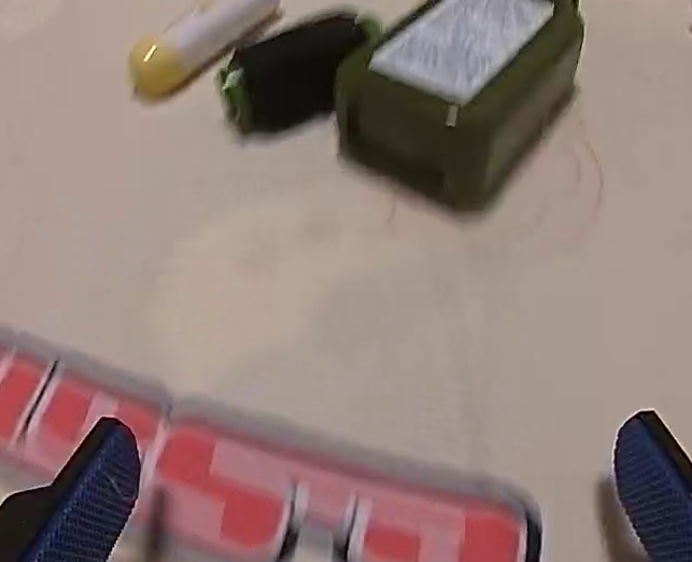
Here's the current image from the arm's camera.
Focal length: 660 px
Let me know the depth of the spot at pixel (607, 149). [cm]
18.7
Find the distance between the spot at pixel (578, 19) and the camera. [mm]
189
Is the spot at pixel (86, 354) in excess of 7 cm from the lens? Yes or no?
yes
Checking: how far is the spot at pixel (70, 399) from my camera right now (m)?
0.151
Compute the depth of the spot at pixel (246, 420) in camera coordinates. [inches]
5.7
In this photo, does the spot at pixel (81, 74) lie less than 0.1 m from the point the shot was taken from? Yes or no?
no
